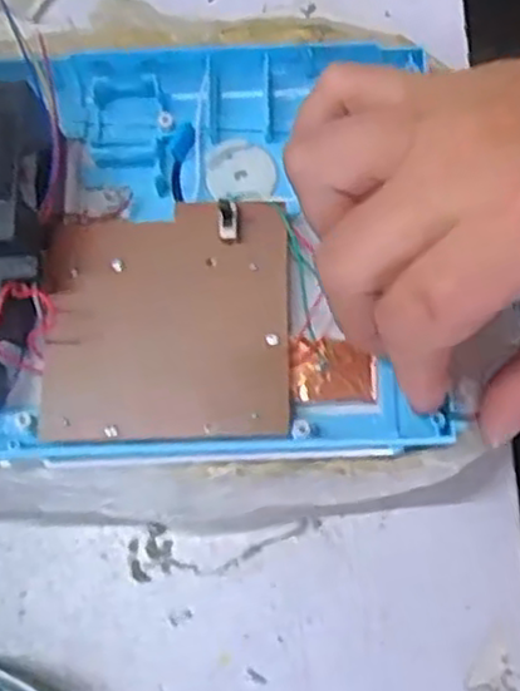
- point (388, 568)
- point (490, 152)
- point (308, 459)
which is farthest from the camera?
point (388, 568)

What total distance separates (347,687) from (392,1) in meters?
0.251

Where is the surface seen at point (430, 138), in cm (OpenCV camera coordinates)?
(4.5, -5.5, 21.3)

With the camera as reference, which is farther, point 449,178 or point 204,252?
point 204,252

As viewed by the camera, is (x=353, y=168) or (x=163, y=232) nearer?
(x=353, y=168)

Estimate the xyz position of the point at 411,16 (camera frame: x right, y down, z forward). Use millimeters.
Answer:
(60, -130, 318)

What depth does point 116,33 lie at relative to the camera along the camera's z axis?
0.282 meters

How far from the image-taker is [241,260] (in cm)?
25.9

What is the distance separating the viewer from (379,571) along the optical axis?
27.5 cm

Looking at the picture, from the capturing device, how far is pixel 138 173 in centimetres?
27.9

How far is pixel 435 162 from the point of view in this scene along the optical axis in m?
0.208

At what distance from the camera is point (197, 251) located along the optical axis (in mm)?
261

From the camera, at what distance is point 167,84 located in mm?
282

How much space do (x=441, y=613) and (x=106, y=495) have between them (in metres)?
0.113

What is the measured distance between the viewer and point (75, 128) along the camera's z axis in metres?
0.283

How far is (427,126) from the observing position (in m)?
0.216

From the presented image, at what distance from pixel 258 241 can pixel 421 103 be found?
0.219 ft

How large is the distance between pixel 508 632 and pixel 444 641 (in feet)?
0.068

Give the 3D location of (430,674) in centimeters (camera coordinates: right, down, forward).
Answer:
(5.4, 10.4, 26.6)

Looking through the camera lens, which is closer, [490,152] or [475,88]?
[490,152]

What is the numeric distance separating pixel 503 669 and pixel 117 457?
0.138m

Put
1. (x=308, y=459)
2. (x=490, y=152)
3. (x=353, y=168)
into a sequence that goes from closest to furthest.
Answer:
(x=490, y=152) → (x=353, y=168) → (x=308, y=459)

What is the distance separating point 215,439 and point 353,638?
3.23 inches
